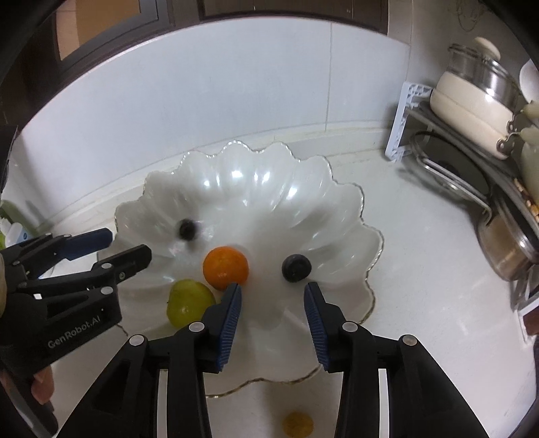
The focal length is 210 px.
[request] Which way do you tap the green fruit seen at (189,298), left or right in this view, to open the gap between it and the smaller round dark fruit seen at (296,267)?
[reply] Left.
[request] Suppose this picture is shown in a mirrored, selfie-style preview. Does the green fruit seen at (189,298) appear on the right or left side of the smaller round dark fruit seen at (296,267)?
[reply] Right.
